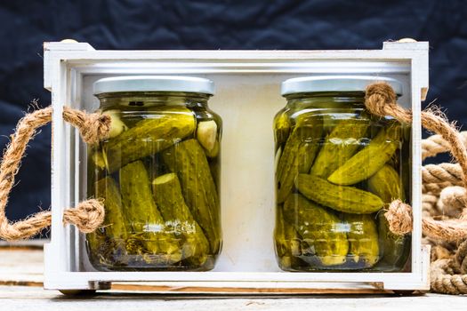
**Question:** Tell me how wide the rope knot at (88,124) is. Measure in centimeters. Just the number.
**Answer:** 2.0

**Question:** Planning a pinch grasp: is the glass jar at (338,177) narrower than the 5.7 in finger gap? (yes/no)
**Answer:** Yes

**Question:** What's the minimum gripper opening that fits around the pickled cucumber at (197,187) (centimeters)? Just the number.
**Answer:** 2.3

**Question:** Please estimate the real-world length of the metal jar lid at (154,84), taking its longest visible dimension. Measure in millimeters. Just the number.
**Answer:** 81

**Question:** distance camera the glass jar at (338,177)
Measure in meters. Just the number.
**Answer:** 0.985

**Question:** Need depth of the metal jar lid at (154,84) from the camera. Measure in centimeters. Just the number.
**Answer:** 99.3

